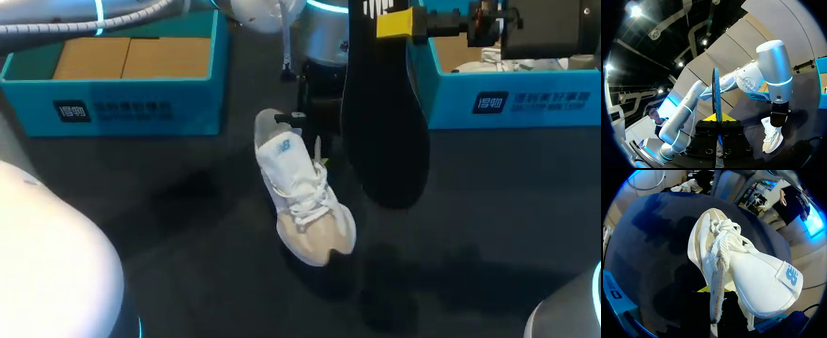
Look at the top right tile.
**Question:** How much larger is the depth of the surface at (712,53) than that of the surface at (771,74)?
(1) 5.7ft (2) 11.4ft (3) 1.5ft (4) 2.9ft
**Answer:** 1

**Question:** what's the real distance the surface at (740,90) to the surface at (771,74)
(1) 13.3ft (2) 3.1ft (3) 27.6ft (4) 6.4ft
**Answer:** 4

**Question:** Identify whichever of the surface at (695,69) and the surface at (740,90) lies farther from the camera.
(1) the surface at (695,69) (2) the surface at (740,90)
**Answer:** 2

**Question:** Depth estimate for the surface at (685,41), please.
(1) 4.7ft (2) 2.9ft (3) 7.7ft (4) 12.6ft
**Answer:** 4

